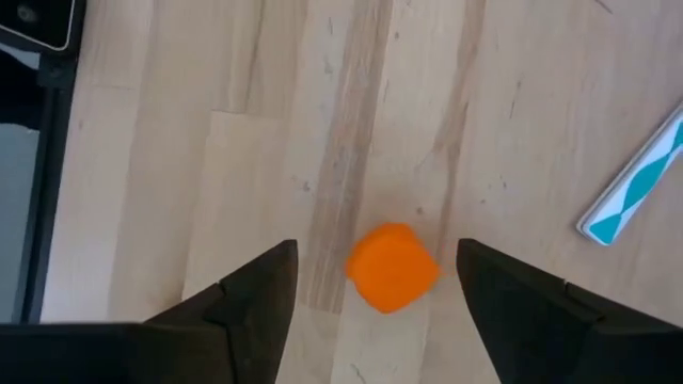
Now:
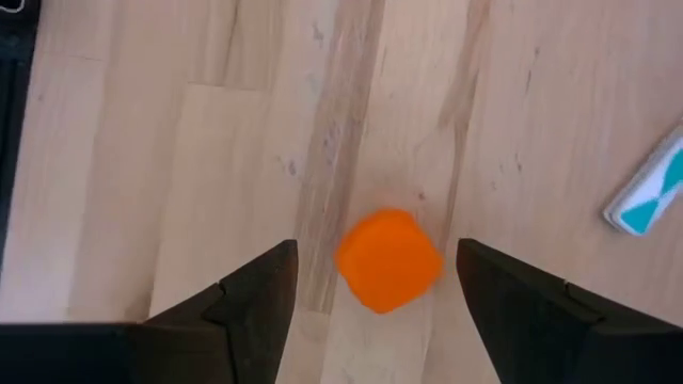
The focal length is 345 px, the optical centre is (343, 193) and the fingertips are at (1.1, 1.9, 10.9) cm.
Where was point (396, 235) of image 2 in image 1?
[398, 247]
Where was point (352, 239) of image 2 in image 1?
[360, 249]
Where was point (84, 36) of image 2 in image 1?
[119, 68]
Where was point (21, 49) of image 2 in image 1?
[63, 80]
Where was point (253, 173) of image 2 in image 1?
[271, 190]
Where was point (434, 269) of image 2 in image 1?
[432, 274]
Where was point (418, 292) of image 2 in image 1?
[418, 295]
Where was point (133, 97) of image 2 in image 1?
[164, 122]
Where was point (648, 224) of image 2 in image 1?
[613, 236]
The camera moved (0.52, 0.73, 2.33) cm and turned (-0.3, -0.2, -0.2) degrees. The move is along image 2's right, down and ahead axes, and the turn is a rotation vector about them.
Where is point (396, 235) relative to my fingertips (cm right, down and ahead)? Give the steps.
In image 1: (398, 247)
Lens distortion: small
Without the rotation = (398, 247) rotated by (0.3, 0.2, 0.2) degrees = (399, 245)
Shift in y = 245 - 235 = 10 px
Pixels from centre = 245 - 193 = 52 px
Depth = (focal length * move down - pixels from centre * move ahead) / shift = (345 * 0.73 - 52 * 2.33) / 10 = (251.85 - 121.16) / 10 = 130.69 / 10 = 13.1 cm
Right of the camera = (x - centre x) * depth / focal length = (396 - 343) * 13.1 / 345 = 2.0 cm
Down from the camera = (y - centre y) * depth / focal length = (235 - 193) * 13.1 / 345 = 1.6 cm
Offset = (right, down, depth) - fingertips = (2.0, 1.6, 13.1) - (1.1, 1.9, 10.9) = (0.9, -0.3, 2.2) cm
Between the fingers? no
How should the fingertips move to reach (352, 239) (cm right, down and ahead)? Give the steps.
In image 1: (360, 249)
Lens distortion: small
Without the rotation = (360, 249) rotated by (0.3, 0.2, 0.2) degrees = (361, 247)
Shift in x = 361 - 352 = 9 px, too small to triangulate
Estimated depth: about 13.8 cm
Right of the camera = (x - centre x) * depth / focal length = (352 - 343) * 13.8 / 345 = 0.4 cm
Down from the camera = (y - centre y) * depth / focal length = (239 - 193) * 13.8 / 345 = 1.8 cm
Offset = (right, down, depth) - fingertips = (0.4, 1.8, 13.8) - (1.1, 1.9, 10.9) = (-0.7, -0.1, 2.9) cm
Between the fingers? no
